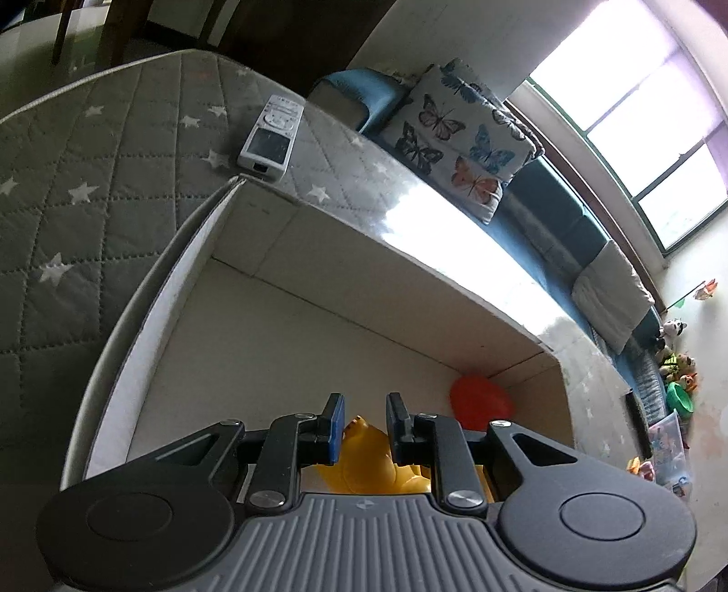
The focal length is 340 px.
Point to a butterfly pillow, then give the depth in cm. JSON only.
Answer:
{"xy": [460, 132], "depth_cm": 125.1}

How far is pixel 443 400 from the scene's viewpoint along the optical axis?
0.248 m

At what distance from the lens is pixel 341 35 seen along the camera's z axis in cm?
142.3

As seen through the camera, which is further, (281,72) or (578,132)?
(578,132)

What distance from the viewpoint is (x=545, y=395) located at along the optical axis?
0.253 m

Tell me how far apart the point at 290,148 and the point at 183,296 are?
20.8 centimetres

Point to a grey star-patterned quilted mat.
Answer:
(68, 182)

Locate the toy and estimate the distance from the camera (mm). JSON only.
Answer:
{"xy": [369, 460], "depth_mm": 128}

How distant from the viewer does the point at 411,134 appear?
1260 mm

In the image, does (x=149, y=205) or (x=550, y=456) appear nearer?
(x=550, y=456)

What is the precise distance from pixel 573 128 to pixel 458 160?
1312 millimetres

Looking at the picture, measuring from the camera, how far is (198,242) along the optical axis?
124mm

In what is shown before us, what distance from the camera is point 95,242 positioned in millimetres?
157

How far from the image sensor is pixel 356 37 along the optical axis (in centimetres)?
138.8

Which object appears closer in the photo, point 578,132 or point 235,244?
point 235,244

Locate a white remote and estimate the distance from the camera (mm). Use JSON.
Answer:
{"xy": [271, 135], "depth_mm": 282}

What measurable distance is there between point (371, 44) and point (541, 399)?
74.22 inches

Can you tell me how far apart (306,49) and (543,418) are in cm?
218.8

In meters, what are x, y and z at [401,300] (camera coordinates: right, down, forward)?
(0.022, -0.012, 0.212)

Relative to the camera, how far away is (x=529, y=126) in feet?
5.613

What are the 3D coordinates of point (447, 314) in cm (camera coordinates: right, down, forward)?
(5.4, -0.4, 22.1)
